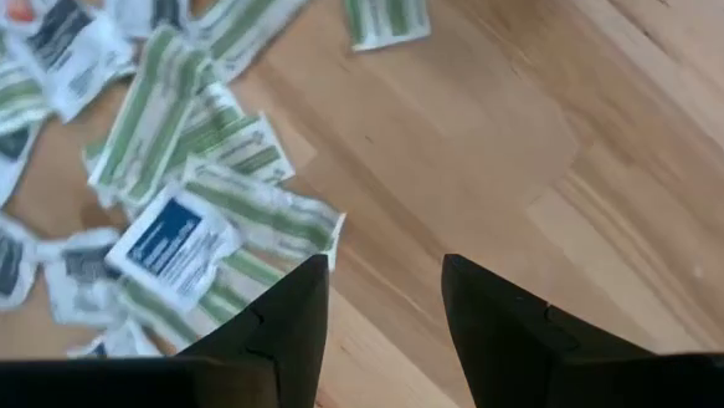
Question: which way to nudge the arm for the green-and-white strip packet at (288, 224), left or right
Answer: left

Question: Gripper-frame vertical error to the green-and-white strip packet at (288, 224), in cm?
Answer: down 2.3 centimetres

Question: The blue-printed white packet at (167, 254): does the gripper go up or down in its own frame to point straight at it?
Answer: down

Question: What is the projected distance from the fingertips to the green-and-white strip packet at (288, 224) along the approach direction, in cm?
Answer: 8.0 centimetres

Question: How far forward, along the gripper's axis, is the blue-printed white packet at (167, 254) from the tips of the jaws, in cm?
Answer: 7.8 centimetres

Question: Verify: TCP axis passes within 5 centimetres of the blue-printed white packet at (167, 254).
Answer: no

